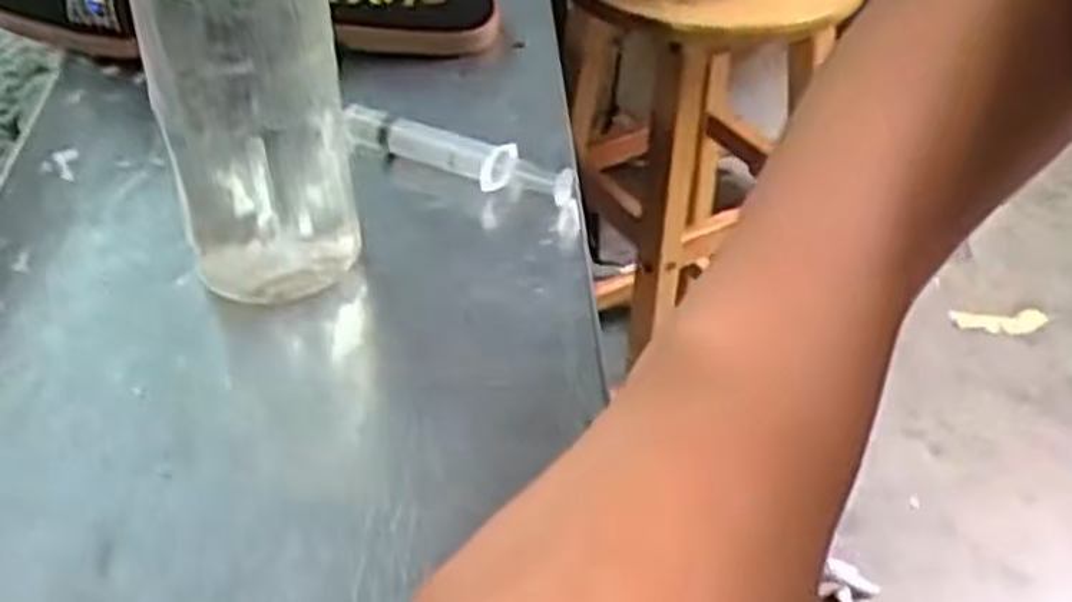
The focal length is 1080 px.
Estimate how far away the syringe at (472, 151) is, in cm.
46.9
